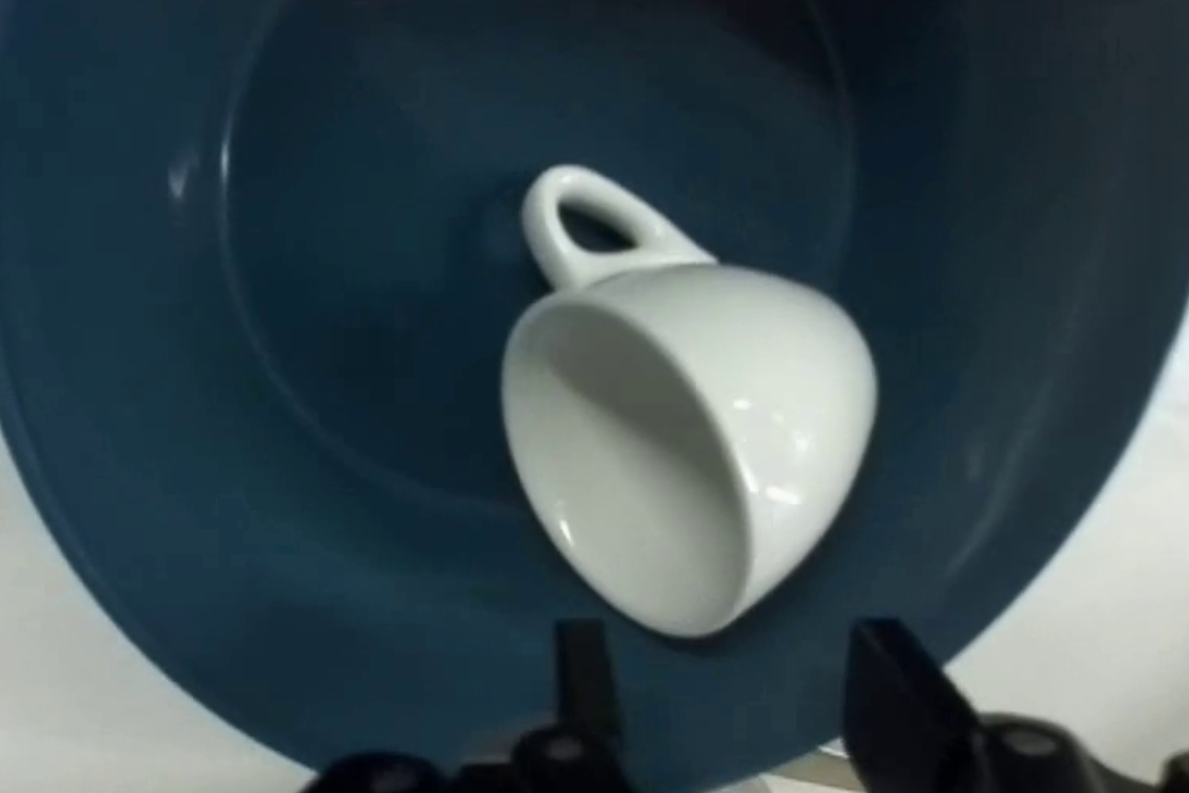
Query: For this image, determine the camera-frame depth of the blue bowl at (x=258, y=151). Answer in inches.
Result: Close to 7.7 inches.
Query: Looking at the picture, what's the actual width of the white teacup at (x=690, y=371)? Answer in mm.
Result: Approximately 62 millimeters.
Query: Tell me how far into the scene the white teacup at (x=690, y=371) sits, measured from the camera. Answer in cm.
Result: About 17.8 centimeters from the camera.
